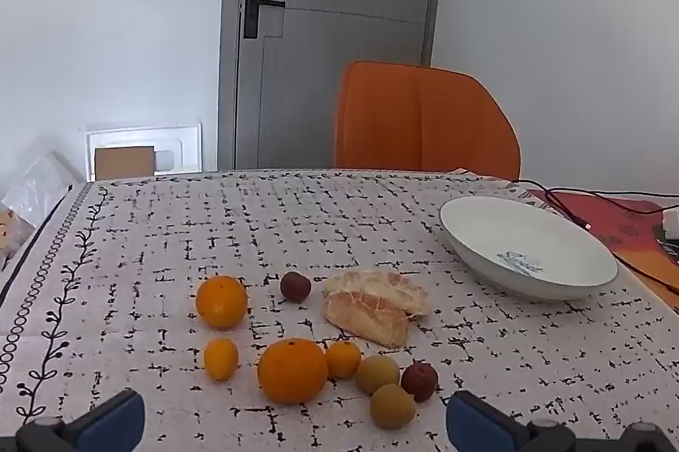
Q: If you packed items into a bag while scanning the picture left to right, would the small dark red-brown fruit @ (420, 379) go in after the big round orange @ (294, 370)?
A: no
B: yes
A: B
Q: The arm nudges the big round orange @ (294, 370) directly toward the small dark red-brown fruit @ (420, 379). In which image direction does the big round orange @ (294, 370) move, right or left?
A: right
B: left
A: A
